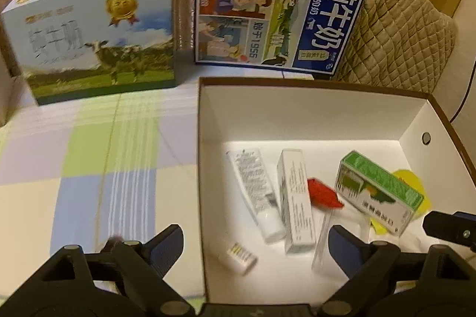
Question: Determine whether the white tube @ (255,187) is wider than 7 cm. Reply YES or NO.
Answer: NO

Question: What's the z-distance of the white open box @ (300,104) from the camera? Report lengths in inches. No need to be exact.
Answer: 14 in

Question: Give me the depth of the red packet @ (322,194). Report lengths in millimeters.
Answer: 320 mm

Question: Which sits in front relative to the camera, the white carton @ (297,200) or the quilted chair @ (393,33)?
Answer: The white carton

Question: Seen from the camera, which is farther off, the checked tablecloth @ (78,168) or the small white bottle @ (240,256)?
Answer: The checked tablecloth

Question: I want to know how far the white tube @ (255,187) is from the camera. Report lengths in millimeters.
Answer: 347 mm

